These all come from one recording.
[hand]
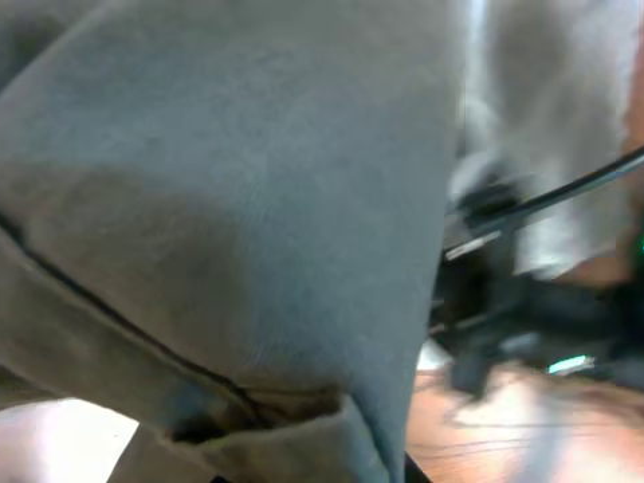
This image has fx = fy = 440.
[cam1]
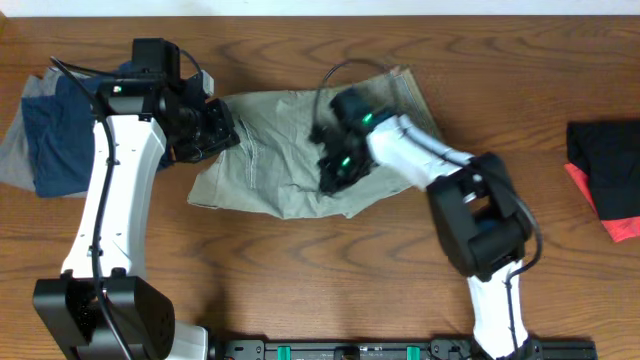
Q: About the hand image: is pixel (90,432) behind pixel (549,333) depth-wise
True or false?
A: True.
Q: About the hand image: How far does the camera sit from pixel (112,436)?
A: Its depth is about 11 inches.
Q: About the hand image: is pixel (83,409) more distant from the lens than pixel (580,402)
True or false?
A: False.
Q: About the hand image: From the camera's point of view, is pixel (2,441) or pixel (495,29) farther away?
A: Pixel (495,29) is the more distant one.
